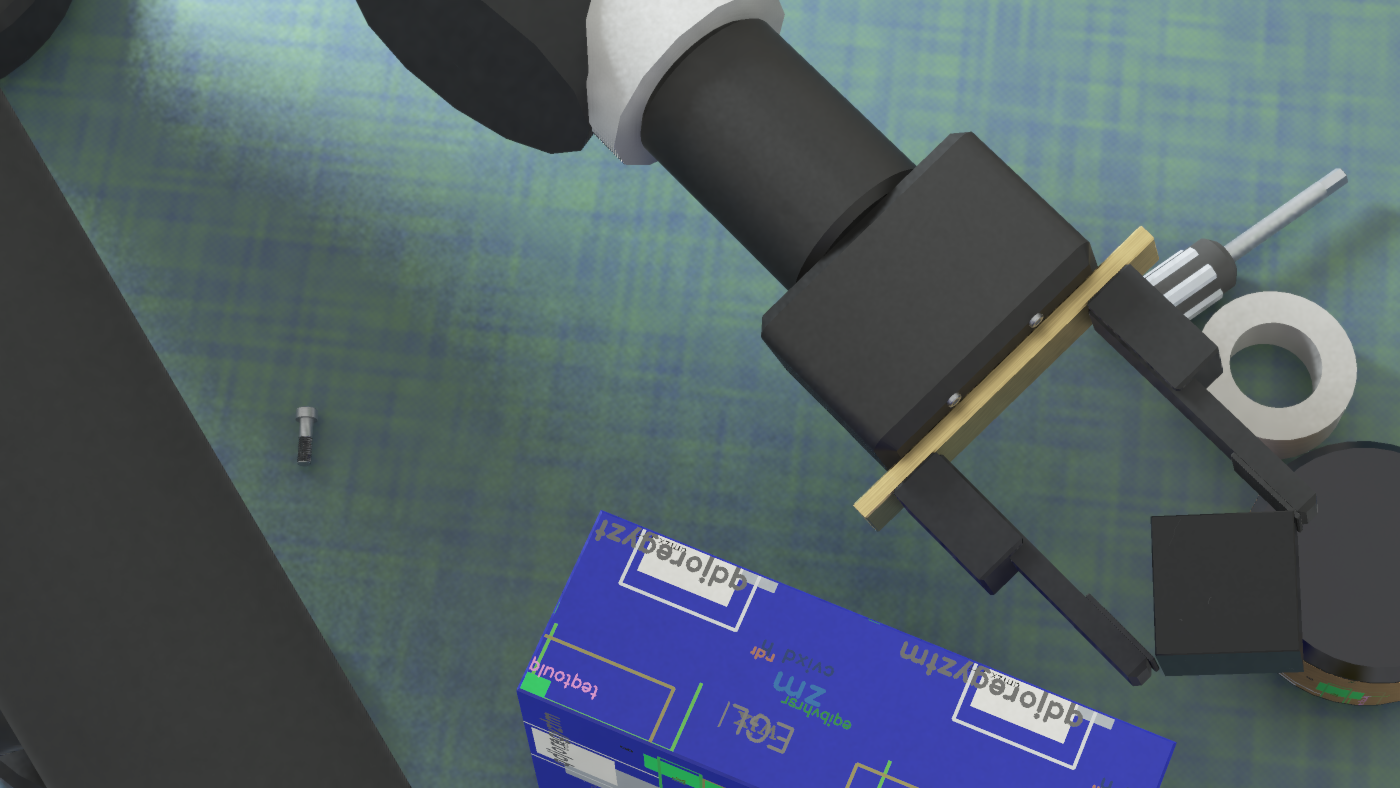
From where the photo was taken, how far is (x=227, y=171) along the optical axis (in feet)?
3.60

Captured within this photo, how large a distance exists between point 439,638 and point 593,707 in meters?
0.23

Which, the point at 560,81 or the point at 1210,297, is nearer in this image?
the point at 560,81

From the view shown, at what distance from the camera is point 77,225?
2.097 ft

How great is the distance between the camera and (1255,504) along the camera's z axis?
1013 millimetres

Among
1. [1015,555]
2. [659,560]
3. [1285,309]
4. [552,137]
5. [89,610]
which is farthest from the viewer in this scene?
[1285,309]

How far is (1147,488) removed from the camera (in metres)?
1.05

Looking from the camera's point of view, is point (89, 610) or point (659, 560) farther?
point (659, 560)

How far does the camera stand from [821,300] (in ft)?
2.98

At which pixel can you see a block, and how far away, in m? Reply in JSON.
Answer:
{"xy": [1227, 593], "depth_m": 0.866}

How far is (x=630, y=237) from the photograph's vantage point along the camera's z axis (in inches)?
42.80

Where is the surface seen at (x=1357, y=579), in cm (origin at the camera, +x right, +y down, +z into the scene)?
(21.7, 6.1, 99.9)

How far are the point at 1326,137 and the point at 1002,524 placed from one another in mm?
282

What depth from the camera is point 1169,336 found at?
894mm

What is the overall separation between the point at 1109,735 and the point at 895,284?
164 mm

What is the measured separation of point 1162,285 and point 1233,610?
0.21m

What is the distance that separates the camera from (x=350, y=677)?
3.368ft

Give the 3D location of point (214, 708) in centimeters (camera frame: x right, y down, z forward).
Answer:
(-9.8, 6.4, 61.2)

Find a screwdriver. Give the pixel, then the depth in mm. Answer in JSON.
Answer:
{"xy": [1215, 262], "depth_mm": 1058}
